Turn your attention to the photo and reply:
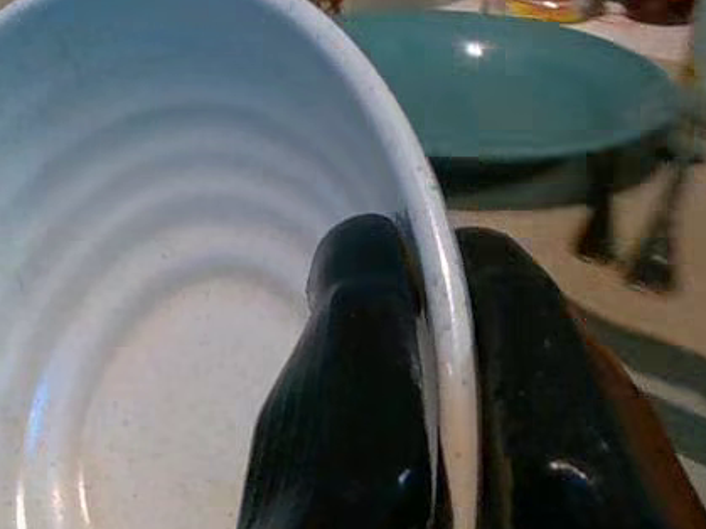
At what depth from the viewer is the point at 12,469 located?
0.155 meters

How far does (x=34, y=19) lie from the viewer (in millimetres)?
130

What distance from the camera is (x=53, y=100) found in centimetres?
14.6

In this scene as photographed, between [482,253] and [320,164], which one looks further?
[320,164]

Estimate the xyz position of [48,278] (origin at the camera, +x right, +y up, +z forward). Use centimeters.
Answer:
(-7.1, -0.3, 16.1)

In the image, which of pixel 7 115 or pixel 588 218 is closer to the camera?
pixel 7 115

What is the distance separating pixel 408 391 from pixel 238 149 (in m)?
0.086

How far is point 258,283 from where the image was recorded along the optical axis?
0.137 metres

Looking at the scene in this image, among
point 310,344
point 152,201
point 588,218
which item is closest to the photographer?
point 310,344

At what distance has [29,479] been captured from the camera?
0.153m

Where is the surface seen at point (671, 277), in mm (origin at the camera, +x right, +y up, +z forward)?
(117, -5, 250)

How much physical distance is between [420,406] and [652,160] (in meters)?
0.307

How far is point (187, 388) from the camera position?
14.0 centimetres

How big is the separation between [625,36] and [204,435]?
0.517 meters

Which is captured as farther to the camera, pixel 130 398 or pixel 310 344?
pixel 130 398

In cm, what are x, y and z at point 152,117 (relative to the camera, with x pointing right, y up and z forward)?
(-4.3, 3.1, 14.3)

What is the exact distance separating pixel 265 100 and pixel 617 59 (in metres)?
0.309

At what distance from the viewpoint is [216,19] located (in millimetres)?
114

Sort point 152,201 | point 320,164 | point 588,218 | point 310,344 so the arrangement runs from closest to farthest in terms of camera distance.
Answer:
point 310,344 → point 320,164 → point 152,201 → point 588,218

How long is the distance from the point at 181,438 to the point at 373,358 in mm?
85

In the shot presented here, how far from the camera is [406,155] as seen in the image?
0.264 ft

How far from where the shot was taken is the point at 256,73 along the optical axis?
121 mm
